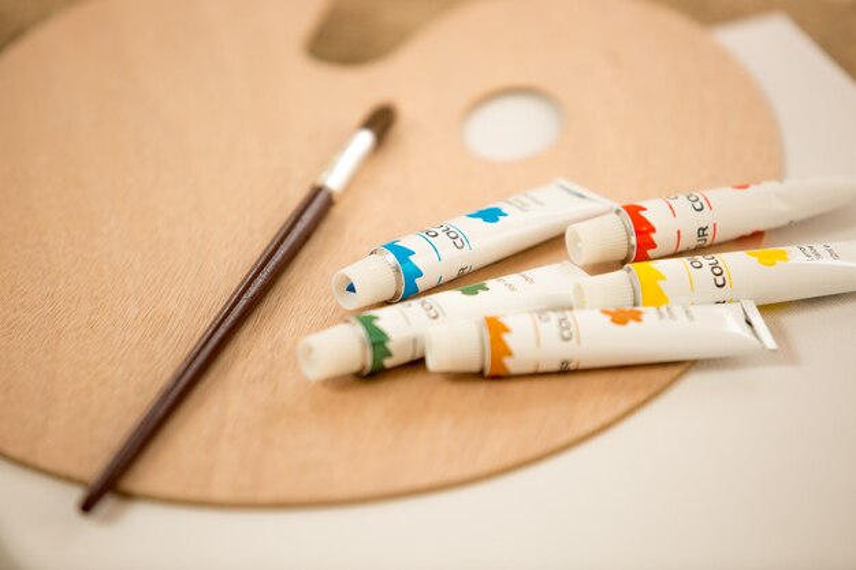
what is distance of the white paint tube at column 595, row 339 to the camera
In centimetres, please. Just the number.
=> 34.1
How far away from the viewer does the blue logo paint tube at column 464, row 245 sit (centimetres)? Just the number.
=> 37.3
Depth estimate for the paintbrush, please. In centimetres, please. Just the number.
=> 36.7
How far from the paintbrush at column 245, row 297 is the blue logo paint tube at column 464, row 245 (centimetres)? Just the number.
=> 6.6
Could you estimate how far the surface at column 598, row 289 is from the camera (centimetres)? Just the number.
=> 35.5
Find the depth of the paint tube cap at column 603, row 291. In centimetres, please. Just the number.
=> 35.5
